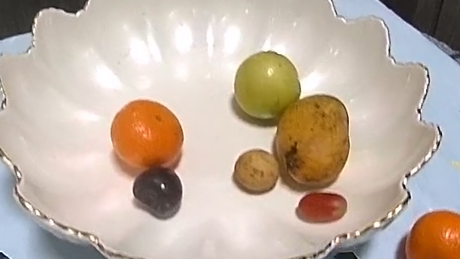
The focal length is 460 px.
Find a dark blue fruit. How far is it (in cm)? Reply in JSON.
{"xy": [158, 188], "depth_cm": 26.4}
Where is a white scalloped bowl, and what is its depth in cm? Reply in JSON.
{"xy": [171, 42], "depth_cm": 37.9}
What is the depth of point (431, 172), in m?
0.293
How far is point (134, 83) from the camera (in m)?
0.364
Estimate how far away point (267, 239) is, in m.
0.257
